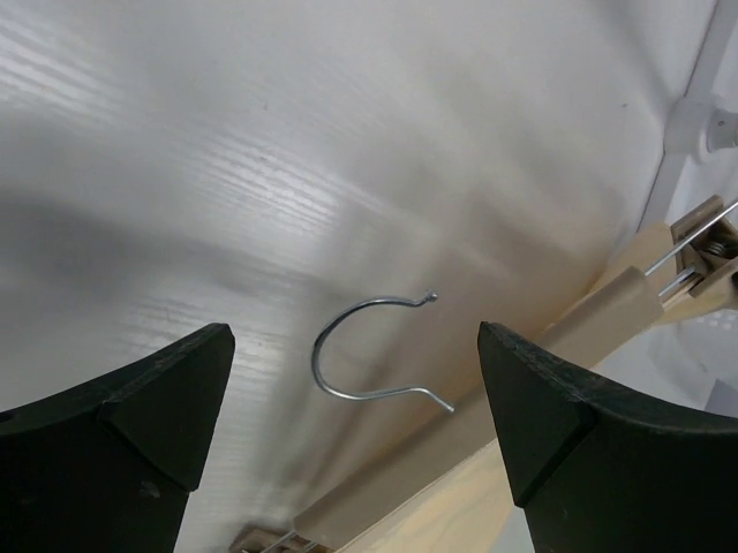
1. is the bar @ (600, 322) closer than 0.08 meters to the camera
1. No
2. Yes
1
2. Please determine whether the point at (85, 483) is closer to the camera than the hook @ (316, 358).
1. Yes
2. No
1
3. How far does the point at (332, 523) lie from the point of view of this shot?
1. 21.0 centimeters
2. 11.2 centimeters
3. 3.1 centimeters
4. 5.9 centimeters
1
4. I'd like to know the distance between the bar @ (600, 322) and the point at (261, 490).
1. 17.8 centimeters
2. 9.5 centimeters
1
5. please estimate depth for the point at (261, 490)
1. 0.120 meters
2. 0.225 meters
2
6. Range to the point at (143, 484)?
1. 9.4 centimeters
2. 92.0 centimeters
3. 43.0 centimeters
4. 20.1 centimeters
1
